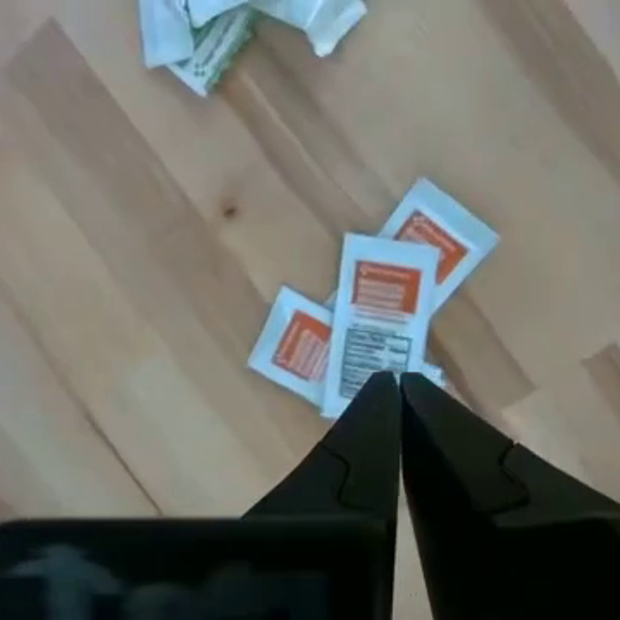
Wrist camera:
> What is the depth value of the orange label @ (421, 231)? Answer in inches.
The orange label @ (421, 231) appears at a camera distance of 7.2 inches.
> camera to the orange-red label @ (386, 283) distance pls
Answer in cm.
The orange-red label @ (386, 283) lies at roughly 18.7 centimeters from the camera.
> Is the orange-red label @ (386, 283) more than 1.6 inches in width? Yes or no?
no
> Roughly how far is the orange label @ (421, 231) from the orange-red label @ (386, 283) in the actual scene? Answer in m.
The vector from the orange label @ (421, 231) to the orange-red label @ (386, 283) has a length of 0.020 meters.
